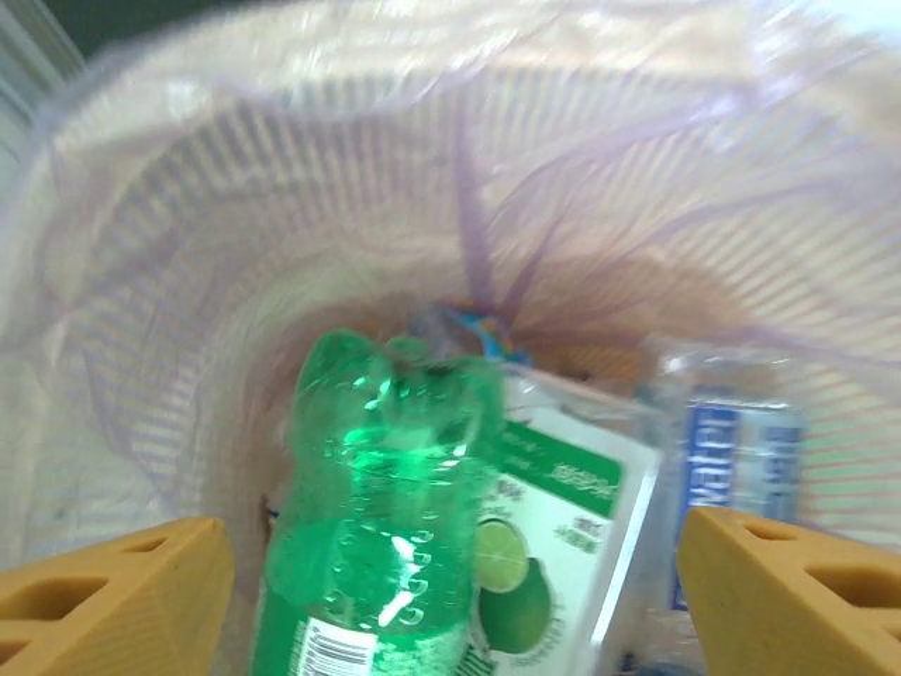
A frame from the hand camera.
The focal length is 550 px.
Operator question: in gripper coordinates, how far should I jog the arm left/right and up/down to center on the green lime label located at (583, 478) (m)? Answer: 0.043 metres to the right, 0.047 metres down
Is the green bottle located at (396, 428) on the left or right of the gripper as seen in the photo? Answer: left
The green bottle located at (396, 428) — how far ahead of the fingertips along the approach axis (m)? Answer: 0.053 metres
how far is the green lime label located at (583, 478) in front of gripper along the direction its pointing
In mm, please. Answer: 69 millimetres
